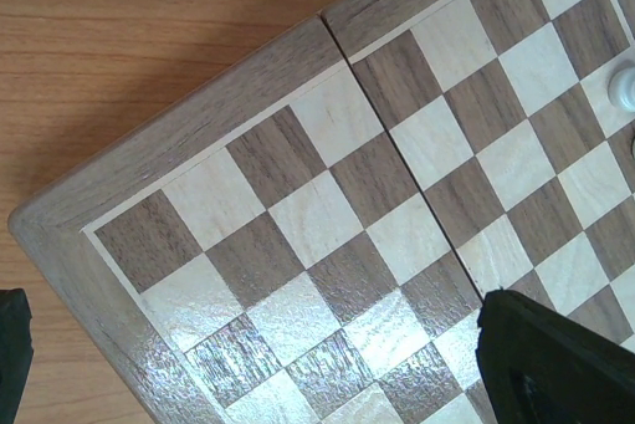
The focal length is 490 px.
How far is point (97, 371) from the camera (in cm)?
21.4
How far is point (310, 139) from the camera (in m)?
0.19
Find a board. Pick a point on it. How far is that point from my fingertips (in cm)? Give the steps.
Where the fingertips would meet: at (254, 320), depth ≈ 9.5 cm
Board: at (356, 219), depth ≈ 20.0 cm
Forward = object depth - fingertip depth = 20.0 - 9.5 = 10.5 cm
Right of the fingertips ≈ 4.2 cm
Down from the fingertips ≈ -0.4 cm
Distance = √(forward² + right² + down²) = √(10.5² + 4.2² + (-0.4)²) = 11.3 cm
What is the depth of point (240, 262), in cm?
19.4
